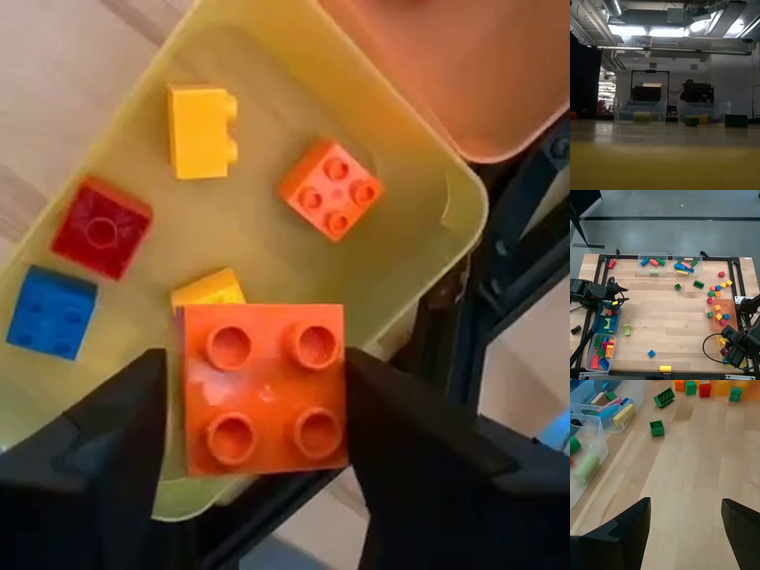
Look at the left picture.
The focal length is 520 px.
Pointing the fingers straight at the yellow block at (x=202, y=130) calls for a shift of 0.014 m left and 0.042 m up.
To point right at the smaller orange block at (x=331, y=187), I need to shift 0.039 m right and 0.018 m up.
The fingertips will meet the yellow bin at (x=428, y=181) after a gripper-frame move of 0.076 m right, 0.022 m up and 0.113 m forward.
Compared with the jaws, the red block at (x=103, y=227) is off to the left.
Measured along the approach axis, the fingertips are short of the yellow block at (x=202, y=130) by 0.099 m.
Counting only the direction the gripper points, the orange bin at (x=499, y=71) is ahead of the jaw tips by 0.145 m.
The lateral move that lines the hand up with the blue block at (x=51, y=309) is 0.080 m left.
